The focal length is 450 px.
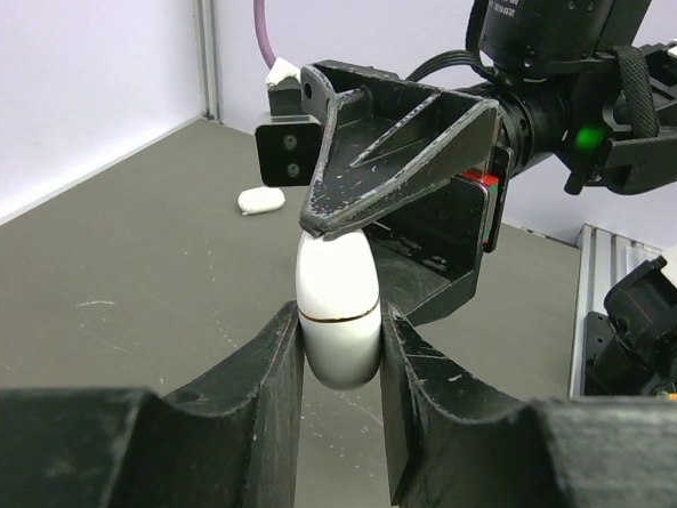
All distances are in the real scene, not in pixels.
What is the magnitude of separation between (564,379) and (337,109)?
1.459 ft

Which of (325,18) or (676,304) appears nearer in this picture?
(676,304)

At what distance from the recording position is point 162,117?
0.804 meters

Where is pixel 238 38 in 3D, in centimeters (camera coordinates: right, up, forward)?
(-18.0, 38.6, 79.5)

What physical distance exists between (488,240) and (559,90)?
0.316 ft

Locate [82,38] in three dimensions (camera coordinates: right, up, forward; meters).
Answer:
(-0.354, 0.299, 0.612)

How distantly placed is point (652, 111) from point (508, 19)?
0.287 ft

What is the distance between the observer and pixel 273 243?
60.2 cm

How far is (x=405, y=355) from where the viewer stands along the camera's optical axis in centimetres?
9.7

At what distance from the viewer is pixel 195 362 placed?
45.1 cm

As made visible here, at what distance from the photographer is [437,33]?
645 mm

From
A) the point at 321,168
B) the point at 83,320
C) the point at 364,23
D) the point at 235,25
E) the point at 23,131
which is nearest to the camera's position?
the point at 321,168

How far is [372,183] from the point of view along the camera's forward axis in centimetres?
13.9

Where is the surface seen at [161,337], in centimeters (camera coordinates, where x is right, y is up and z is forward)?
(-18.7, -8.8, 46.9)

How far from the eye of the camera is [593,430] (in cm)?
3.3

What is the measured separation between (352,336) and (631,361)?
43.5 centimetres

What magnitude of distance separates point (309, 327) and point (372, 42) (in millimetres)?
675

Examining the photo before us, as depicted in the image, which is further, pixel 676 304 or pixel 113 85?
pixel 113 85

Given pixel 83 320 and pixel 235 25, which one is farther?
pixel 235 25

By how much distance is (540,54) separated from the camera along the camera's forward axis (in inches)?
8.06

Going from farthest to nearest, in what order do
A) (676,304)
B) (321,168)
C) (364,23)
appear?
(364,23), (676,304), (321,168)

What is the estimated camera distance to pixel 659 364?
397 mm

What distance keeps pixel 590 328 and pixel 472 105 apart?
48.1cm
